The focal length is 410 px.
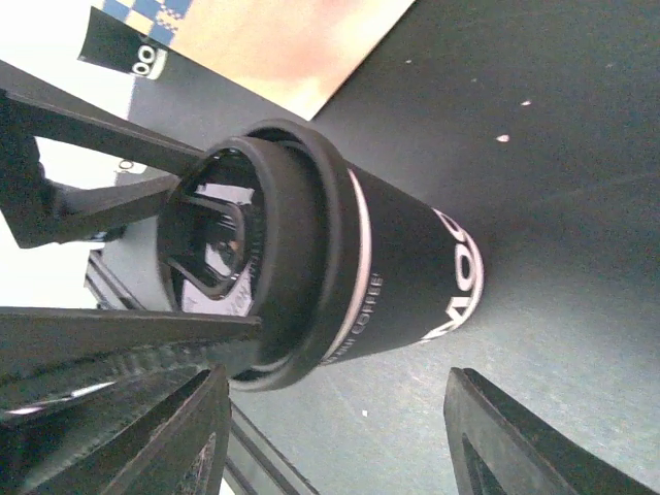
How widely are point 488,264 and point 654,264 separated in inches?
2.38

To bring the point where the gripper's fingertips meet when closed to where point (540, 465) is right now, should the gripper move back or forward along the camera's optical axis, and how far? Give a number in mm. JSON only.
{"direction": "back", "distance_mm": 39}

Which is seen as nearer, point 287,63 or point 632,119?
point 632,119

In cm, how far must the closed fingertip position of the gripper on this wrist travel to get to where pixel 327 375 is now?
16.5

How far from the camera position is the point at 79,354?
7.5 centimetres

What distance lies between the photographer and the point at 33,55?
0.58 meters

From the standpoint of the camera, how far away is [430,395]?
20.0cm

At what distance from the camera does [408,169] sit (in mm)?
224

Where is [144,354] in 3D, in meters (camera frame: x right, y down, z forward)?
(-0.038, 0.022, 0.083)

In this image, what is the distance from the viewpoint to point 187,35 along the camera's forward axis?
0.729ft

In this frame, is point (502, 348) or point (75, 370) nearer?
point (75, 370)

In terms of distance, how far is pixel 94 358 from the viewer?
7.7 centimetres

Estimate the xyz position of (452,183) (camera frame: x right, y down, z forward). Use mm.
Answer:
(64, -33, 204)

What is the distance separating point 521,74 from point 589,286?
0.10 metres

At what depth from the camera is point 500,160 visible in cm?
18.6

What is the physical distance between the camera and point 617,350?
5.79 inches

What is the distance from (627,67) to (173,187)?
0.579 ft

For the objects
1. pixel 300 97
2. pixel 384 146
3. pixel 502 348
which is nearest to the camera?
pixel 502 348

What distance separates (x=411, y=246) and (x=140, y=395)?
0.09 m

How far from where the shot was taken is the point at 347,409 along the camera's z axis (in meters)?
0.24

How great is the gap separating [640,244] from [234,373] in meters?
0.15

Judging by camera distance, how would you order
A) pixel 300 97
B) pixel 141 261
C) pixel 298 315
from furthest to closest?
pixel 141 261, pixel 300 97, pixel 298 315

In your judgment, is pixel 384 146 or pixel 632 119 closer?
pixel 632 119

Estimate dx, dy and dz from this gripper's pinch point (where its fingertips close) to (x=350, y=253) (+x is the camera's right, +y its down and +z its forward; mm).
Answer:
(3, -32, 9)

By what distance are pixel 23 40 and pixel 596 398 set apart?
76.0 centimetres

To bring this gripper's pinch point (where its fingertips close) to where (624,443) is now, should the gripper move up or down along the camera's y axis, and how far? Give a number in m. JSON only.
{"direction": "down", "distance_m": 0.037}

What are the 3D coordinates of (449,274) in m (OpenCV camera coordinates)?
(0.047, 0.010, 0.152)
